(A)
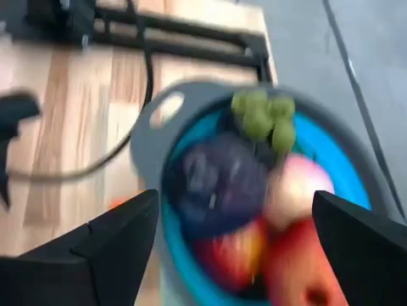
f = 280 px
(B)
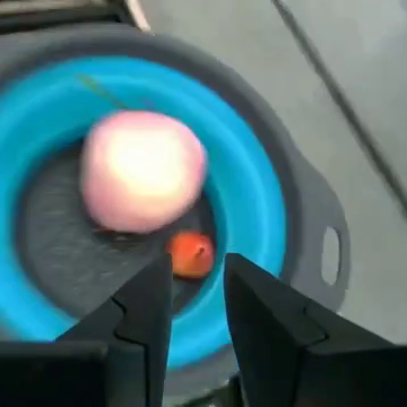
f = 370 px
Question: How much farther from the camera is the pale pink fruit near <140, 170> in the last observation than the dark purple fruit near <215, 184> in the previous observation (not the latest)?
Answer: 3.1 cm

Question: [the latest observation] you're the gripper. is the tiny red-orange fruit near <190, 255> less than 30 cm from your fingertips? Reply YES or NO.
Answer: YES

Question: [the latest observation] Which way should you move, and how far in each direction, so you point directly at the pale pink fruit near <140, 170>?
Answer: 2.4 cm to the left, 0.3 cm up

